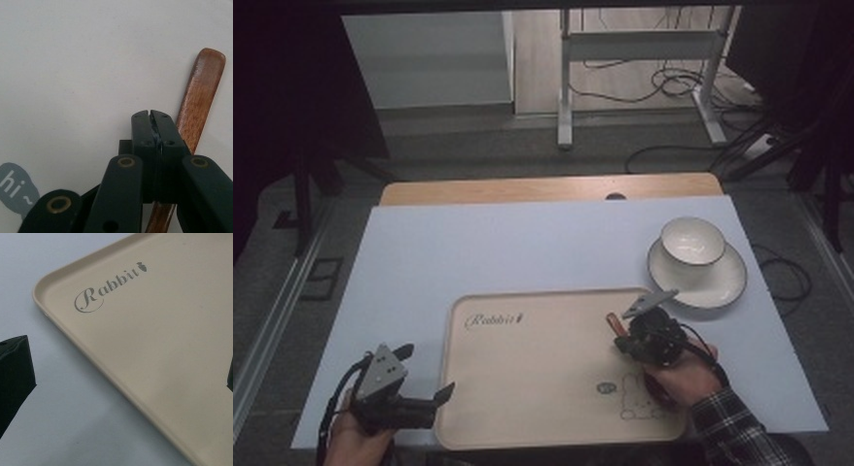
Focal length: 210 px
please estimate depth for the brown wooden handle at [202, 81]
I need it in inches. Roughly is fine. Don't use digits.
Five inches.
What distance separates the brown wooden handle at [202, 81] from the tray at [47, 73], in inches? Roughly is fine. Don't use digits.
Four inches.
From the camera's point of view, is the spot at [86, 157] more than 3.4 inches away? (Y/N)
Y.
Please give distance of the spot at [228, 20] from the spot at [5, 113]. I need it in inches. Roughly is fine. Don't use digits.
Six inches.
